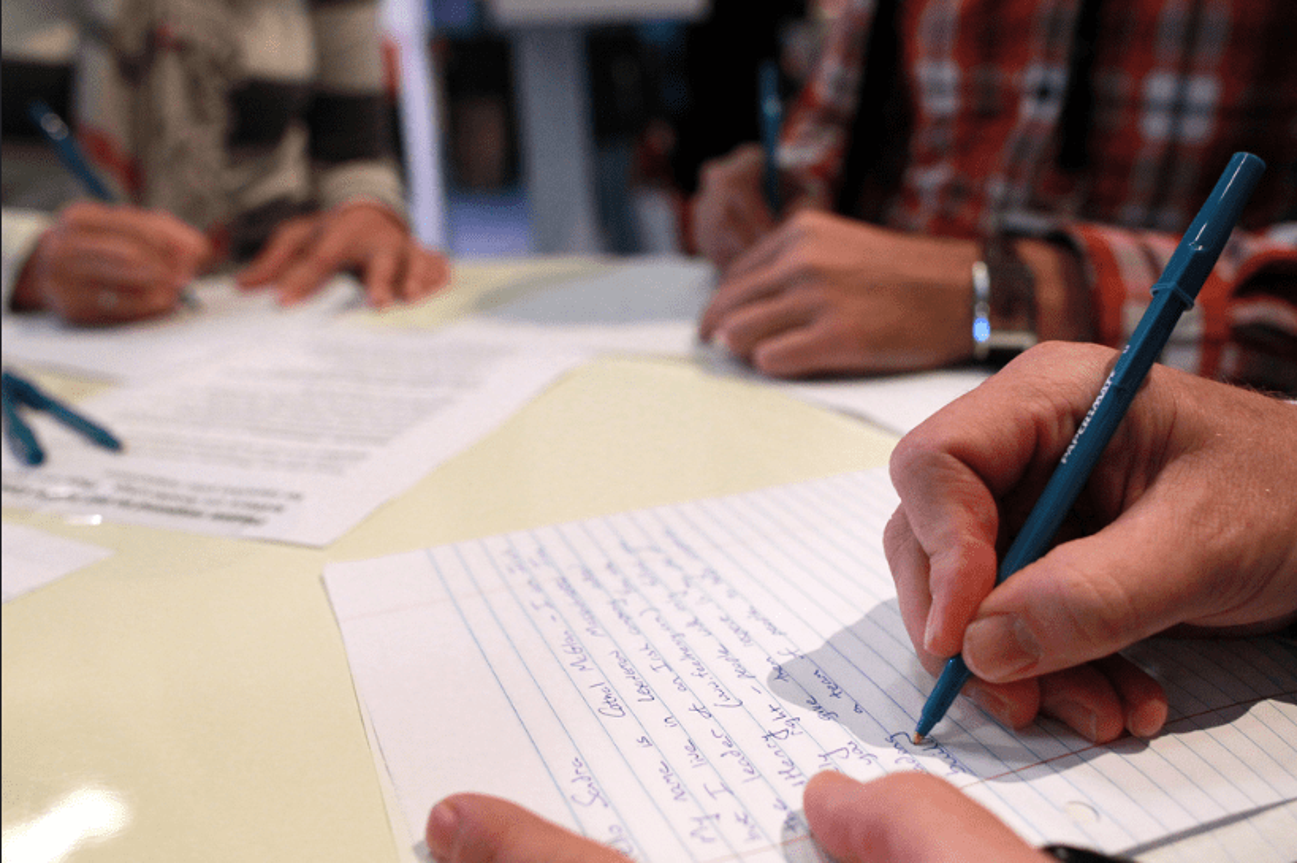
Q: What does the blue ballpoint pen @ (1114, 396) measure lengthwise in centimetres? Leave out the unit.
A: 14.0
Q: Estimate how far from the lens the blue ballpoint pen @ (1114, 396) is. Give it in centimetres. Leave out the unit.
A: 20.3
